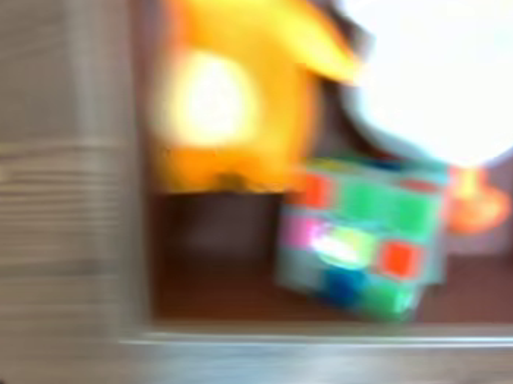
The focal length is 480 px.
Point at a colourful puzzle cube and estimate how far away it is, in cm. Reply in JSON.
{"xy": [364, 210], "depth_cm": 18.8}
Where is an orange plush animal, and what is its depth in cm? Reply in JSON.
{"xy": [252, 40], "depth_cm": 18.1}
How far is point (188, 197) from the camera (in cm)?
26.4
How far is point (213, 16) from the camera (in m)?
0.182
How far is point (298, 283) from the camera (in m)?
0.217
